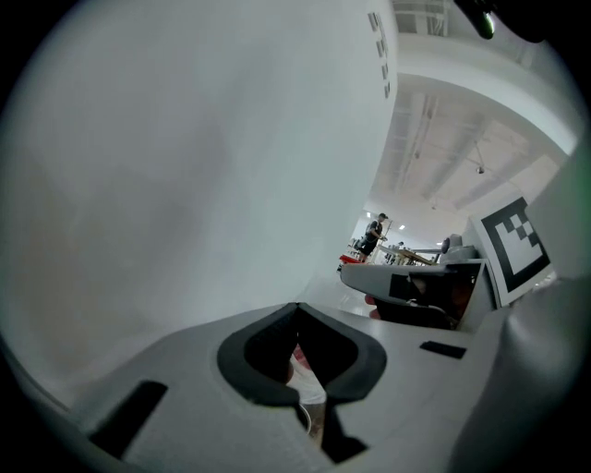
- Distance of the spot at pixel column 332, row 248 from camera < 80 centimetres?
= yes
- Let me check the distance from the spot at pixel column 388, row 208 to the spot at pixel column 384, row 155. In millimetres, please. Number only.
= 2398
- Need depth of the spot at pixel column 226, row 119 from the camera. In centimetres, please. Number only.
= 10.8
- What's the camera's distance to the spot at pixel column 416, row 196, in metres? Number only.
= 4.155
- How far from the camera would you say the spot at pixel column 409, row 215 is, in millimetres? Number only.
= 4586
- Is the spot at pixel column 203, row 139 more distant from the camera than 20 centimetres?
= no
